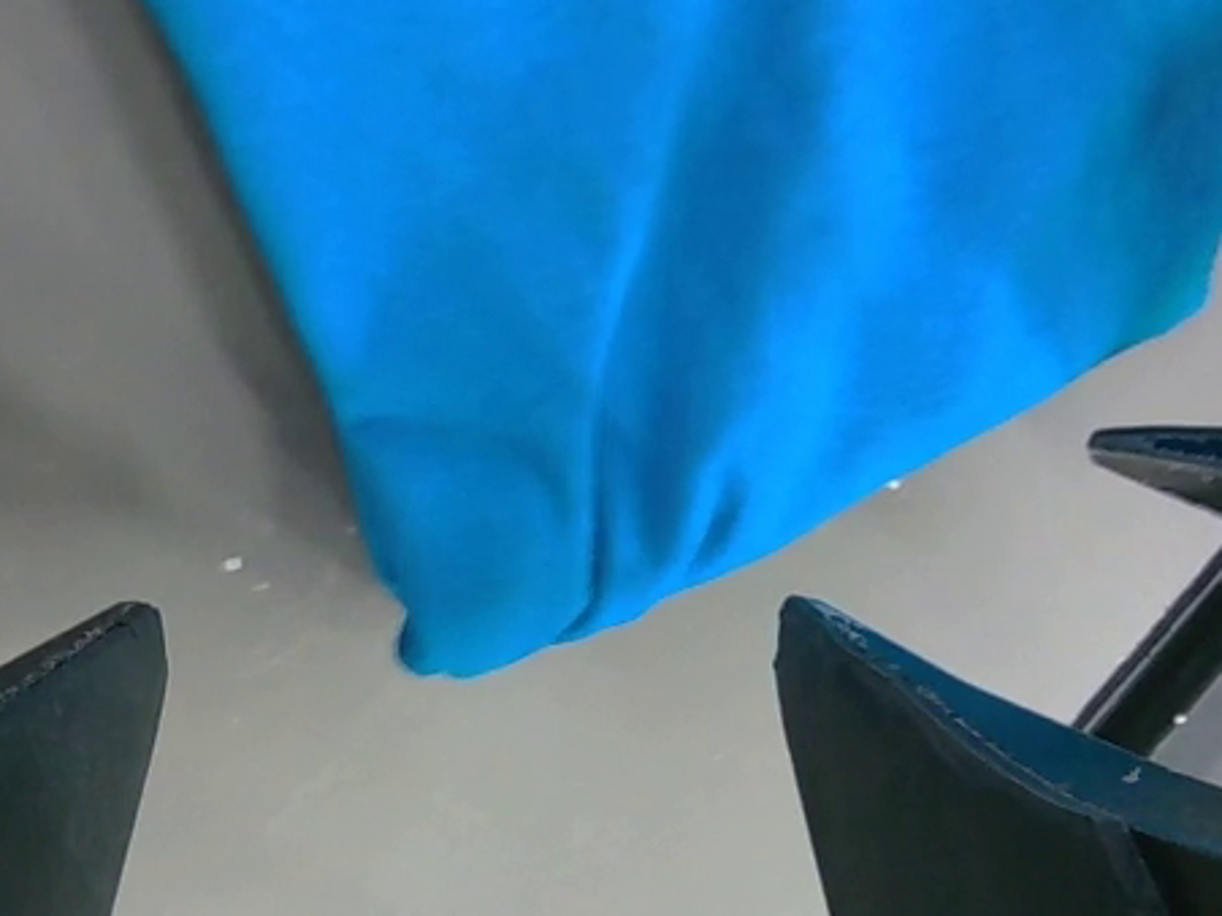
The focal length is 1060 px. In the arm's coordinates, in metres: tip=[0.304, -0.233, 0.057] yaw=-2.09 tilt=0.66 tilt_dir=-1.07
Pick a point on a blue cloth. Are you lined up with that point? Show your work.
Blue cloth: pixel (692, 180)
Where the gripper would land, going straight down: (442, 600)
Gap right in the picture: about 0.042 m
Gap up in the picture: about 0.060 m
Picture right, in the arm's axes = (cos(yaw), sin(yaw)) = (cos(-2.09), sin(-2.09)) = (-0.496, -0.868)
Picture up, in the arm's axes = (-sin(yaw), cos(yaw)) = (0.868, -0.496)
Move = gap right * picture right + gap up * picture up = 0.042 * (-0.496, -0.868) + 0.060 * (0.868, -0.496) = (0.031, -0.066) m
New position = tip + move = (0.304, -0.233) + (0.031, -0.066) = (0.335, -0.299) m
Length of the move = sqrt(0.031^2 + (-0.066)^2) = 0.073 m
Lined up (within 0.02 m)? 0.073 >= 0.02, so no
